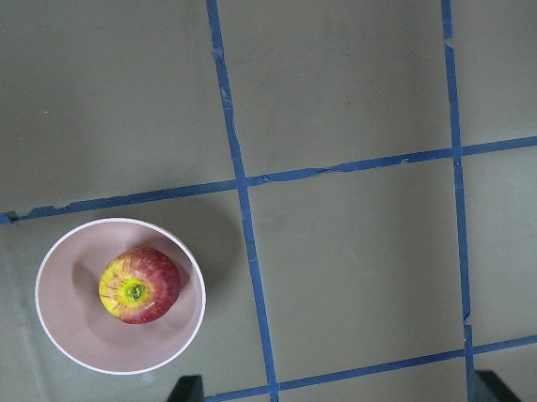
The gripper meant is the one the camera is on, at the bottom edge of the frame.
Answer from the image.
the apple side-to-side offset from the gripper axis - left: 163 millimetres
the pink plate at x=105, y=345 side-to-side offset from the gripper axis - left: 207 millimetres
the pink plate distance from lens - 430 millimetres
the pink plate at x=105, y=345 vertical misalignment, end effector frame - down: 85 millimetres
